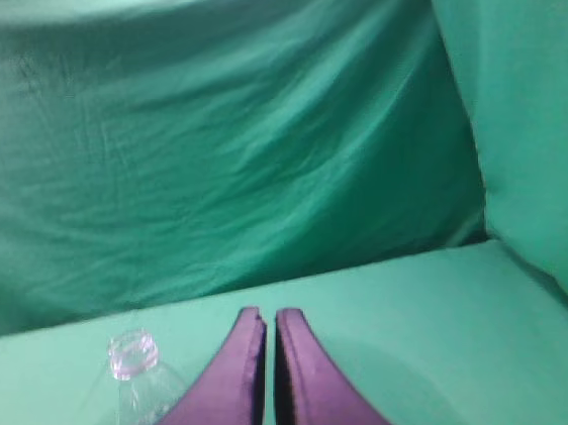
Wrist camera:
Point to the green side wall, then give the depth in millimetres.

531,111, 464 millimeters

Give the depth of point 456,415 relative to the camera. I need it in millimetres.

410

Compute the norm of the vector from point 561,197 to point 234,166. I need it in millimetres.

409

